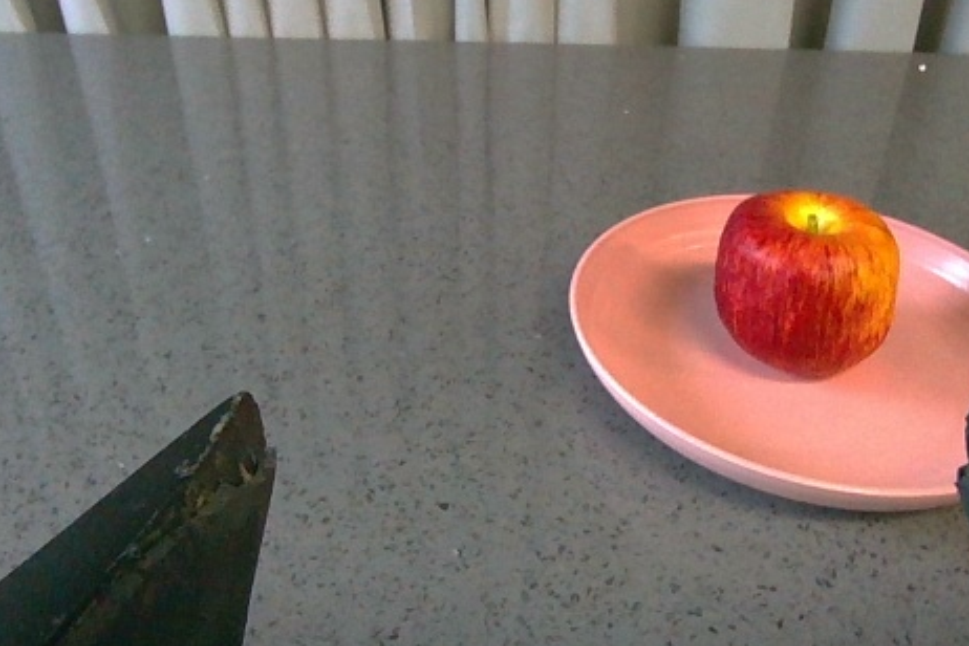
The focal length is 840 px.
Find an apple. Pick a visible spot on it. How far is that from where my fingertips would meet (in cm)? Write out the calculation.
Where the fingertips would meet: pixel (599, 404), depth ≈ 10.2 cm
Apple: pixel (808, 259), depth ≈ 30.3 cm
Forward = object depth − fingertip depth = 30.3 − 10.2 = 20.1 cm
Right of the fingertips ≈ 9.4 cm
Down from the fingertips ≈ -1.0 cm
Straight-line distance = √(forward² + right² + down²) = √(20.1² + 9.4² + (-1.0)²) = 22.2 cm
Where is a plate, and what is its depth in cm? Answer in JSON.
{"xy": [869, 437], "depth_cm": 30.9}
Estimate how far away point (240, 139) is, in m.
0.55
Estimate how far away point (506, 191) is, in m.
0.49
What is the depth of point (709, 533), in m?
0.27
